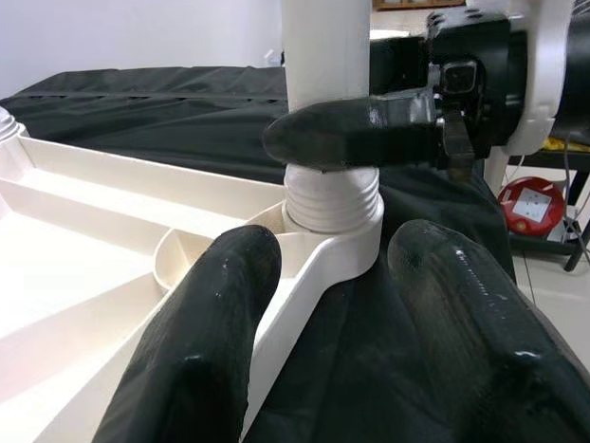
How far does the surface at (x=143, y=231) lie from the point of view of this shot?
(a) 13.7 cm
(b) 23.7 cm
b
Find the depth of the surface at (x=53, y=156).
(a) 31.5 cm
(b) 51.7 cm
a
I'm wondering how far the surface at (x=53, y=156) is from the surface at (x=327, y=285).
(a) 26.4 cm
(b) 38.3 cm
a
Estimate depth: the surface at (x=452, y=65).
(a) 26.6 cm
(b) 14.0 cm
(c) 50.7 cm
b
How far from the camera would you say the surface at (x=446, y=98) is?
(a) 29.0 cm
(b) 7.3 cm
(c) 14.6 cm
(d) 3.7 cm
c
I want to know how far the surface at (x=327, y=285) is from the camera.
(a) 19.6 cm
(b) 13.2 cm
a
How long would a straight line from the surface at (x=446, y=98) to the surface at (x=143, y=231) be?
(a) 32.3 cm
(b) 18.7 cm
b
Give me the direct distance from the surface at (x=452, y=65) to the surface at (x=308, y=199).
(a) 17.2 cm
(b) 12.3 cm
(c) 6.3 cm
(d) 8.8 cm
d
